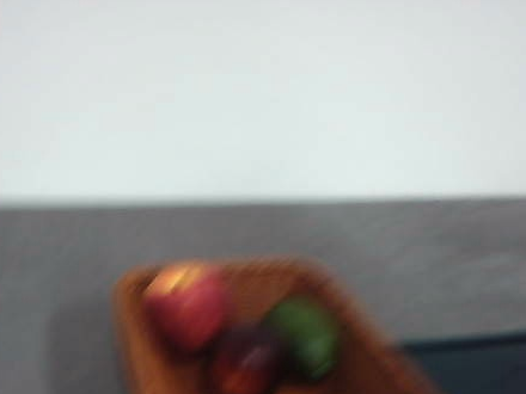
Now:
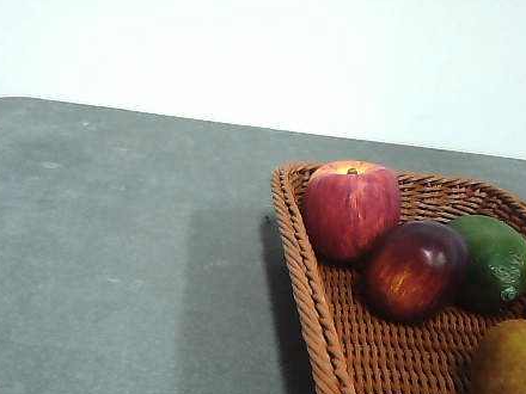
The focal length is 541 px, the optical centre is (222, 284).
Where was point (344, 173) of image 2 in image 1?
[176, 285]
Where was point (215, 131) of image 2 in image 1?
[61, 215]
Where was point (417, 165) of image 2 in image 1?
[251, 222]
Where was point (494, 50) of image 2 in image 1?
[298, 114]
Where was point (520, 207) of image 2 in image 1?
[326, 281]
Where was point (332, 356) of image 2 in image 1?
out of view
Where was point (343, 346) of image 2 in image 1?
out of view
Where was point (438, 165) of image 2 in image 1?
[269, 219]
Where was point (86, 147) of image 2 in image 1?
out of view
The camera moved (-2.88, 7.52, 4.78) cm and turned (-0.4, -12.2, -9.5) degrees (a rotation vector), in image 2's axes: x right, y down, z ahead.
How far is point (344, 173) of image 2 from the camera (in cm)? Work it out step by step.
In image 1: (176, 285)
Lens distortion: small
With the camera's turn undone = (176, 285) rotated by (0.4, 12.2, 9.5) degrees = (292, 283)
Disparity in y = 283 - 173 = 110 px
Pixels from centre = 283 - 284 = -1 px
Depth = (focal length * move down - pixels from centre * move ahead) / disparity = (541 * 7.52 - (-1) * 4.78) / 110 = (4068.32 - (-4.78)) / 110 = 4073.1 / 110 = 37.0 cm
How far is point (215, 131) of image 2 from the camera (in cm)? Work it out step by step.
In image 1: (61, 215)
Lens distortion: small
With the camera's turn undone = (61, 215) rotated by (0.4, 12.2, 9.5) degrees = (193, 198)
Disparity in y = 198 - 131 = 67 px
Pixels from centre = 198 - 284 = -86 px
Depth = (focal length * move down - pixels from centre * move ahead) / disparity = (541 * 7.52 - (-86) * 4.78) / 67 = (4068.32 - (-411.08)) / 67 = 4479.4 / 67 = 66.9 cm
